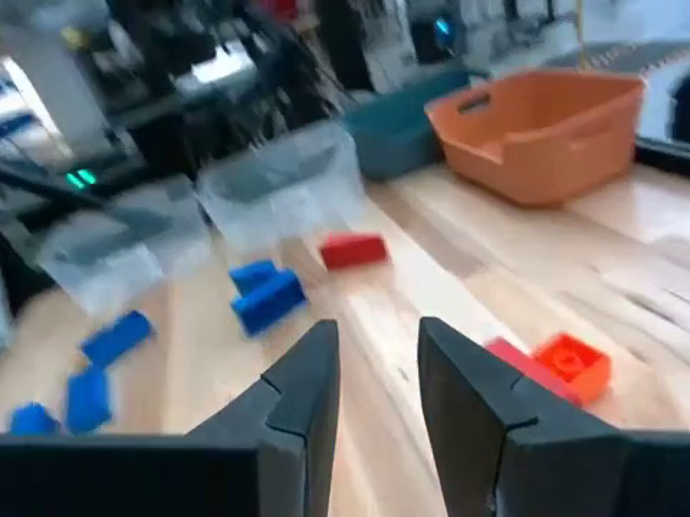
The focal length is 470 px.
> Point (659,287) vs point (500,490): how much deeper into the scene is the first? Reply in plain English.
25.8 centimetres behind.
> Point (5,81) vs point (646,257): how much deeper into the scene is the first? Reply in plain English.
324.8 centimetres behind.
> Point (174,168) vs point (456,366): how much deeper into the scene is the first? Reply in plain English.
91.7 centimetres behind.
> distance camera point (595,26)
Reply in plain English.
437.9 centimetres or so.
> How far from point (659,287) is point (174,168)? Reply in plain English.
91.4 centimetres or so.
